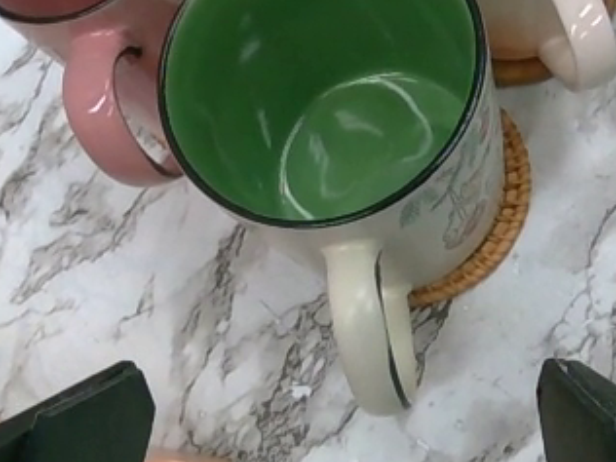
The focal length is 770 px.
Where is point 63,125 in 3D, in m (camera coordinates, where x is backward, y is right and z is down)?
(-0.399, -0.121, -0.052)

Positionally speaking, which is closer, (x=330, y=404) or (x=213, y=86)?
(x=213, y=86)

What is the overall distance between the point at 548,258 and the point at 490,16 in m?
0.099

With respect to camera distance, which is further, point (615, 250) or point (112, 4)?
point (615, 250)

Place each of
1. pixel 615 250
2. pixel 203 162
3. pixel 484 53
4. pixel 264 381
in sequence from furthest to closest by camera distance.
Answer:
pixel 264 381 > pixel 615 250 > pixel 203 162 > pixel 484 53

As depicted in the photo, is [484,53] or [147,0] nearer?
[484,53]

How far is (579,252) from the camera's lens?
307 millimetres

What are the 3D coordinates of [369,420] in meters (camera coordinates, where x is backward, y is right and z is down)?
(-0.315, 0.026, 0.079)

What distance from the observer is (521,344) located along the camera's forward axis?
11.98 inches

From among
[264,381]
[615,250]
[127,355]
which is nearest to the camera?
[615,250]

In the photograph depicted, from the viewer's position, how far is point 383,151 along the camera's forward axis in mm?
330

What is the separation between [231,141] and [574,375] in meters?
0.170

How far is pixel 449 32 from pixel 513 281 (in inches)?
4.38

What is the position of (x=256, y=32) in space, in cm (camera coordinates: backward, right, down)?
(-26.8, -1.7, -6.7)

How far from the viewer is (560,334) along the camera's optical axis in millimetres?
301

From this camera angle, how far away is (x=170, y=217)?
14.45 inches

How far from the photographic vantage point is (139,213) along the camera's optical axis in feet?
1.223

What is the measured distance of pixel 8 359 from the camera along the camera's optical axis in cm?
37.3

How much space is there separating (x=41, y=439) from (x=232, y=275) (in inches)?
9.69

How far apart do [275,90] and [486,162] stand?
92 mm

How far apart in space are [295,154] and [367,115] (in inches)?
1.38

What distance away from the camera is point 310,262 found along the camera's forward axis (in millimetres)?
257

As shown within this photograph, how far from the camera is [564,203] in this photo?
0.314 meters
